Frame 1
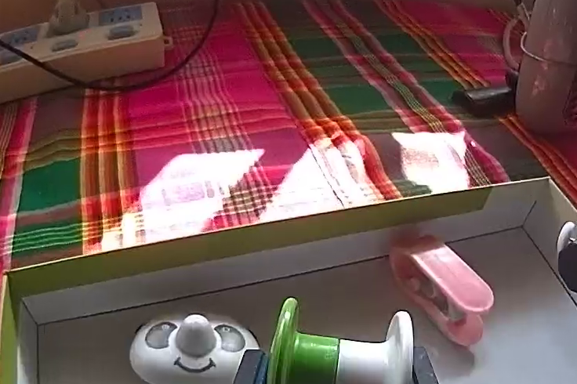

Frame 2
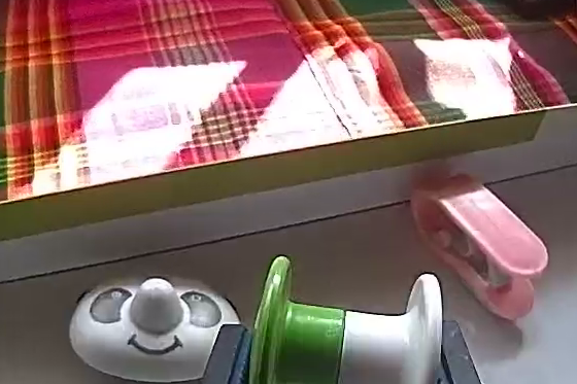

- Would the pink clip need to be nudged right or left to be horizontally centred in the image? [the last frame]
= left
